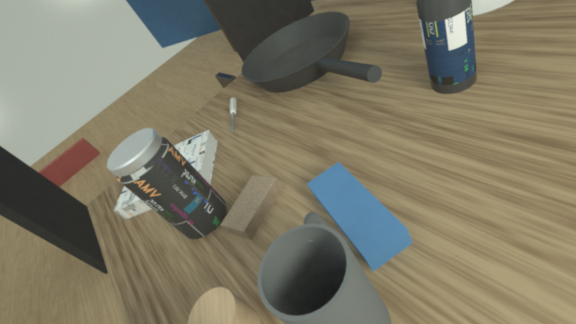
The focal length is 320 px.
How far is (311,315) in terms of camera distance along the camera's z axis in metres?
0.185

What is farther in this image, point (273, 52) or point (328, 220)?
point (273, 52)

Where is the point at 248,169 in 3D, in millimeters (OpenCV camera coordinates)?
(-62, 13, 499)

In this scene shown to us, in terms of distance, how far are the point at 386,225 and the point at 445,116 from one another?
18.4 centimetres

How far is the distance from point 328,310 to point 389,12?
2.093 feet

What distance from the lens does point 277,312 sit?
19.5cm

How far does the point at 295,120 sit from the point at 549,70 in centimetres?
34.0

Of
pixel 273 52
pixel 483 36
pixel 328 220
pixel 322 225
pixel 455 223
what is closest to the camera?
pixel 322 225

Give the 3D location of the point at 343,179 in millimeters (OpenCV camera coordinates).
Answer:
(63, 20, 362)

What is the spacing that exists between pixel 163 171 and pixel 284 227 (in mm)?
156

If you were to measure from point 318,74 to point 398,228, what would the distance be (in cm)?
37.1

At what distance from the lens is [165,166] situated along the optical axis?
0.365 metres

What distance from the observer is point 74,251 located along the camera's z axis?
169.8 cm

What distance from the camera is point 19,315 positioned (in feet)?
6.367

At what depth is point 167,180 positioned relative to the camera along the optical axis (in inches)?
14.55

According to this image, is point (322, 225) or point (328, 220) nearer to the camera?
point (322, 225)

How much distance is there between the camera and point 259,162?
499 millimetres

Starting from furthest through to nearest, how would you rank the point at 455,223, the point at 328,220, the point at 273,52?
the point at 273,52 → the point at 328,220 → the point at 455,223

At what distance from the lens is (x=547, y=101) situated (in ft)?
1.132

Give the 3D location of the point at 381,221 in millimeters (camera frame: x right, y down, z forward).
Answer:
(90, 57, 304)

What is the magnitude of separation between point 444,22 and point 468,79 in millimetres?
89

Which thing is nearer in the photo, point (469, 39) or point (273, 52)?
point (469, 39)

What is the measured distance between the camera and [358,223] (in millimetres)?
314
